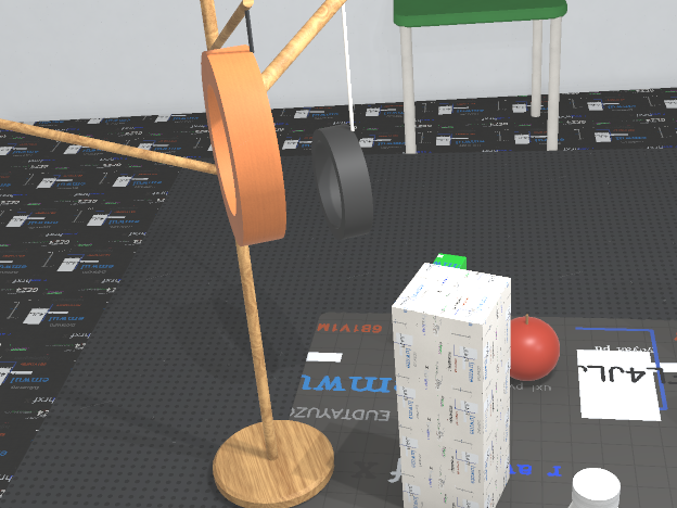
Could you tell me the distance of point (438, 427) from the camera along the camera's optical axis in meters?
0.797

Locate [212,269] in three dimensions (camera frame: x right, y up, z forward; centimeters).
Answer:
(-15.0, -1.9, 122.3)

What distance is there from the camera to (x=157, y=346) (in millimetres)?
1094

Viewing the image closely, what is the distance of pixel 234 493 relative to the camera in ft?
2.865

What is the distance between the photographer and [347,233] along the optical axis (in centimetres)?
85.5

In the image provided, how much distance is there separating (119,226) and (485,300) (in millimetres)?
2106

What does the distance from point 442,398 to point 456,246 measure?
1.517 ft

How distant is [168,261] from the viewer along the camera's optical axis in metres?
1.248

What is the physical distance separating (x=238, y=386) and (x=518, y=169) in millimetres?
553

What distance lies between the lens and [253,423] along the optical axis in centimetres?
97.3

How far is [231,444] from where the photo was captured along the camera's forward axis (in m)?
0.926

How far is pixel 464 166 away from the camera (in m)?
1.406

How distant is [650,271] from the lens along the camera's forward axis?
3.758 feet

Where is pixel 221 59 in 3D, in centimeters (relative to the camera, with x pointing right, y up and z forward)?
(-6.3, 10.5, 55.6)

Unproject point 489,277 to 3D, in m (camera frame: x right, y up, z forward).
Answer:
(0.114, -0.018, 0.781)

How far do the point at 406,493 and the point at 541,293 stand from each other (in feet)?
1.166
